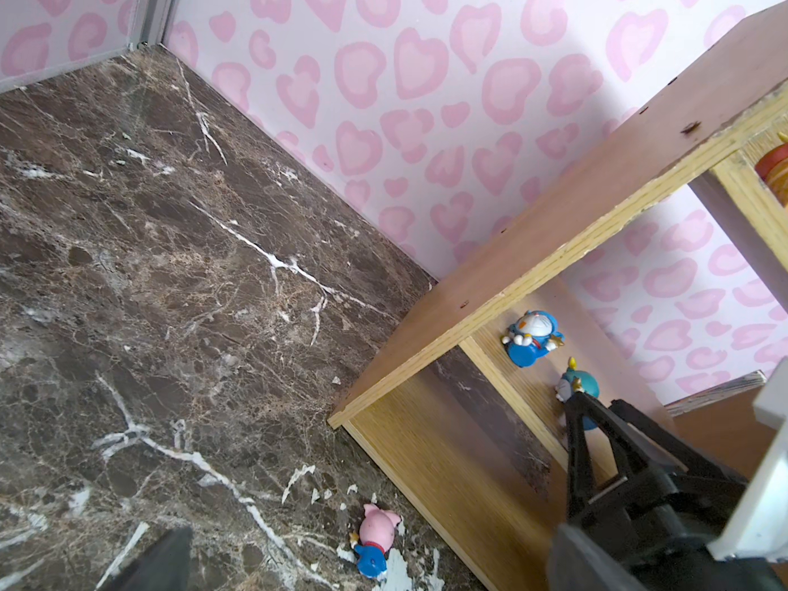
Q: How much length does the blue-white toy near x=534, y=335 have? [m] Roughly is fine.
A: 0.04 meters
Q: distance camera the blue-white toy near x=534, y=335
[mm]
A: 277 millimeters
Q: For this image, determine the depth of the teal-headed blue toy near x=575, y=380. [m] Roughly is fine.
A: 0.28 meters
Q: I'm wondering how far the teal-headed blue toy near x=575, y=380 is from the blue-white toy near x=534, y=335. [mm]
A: 43 millimeters
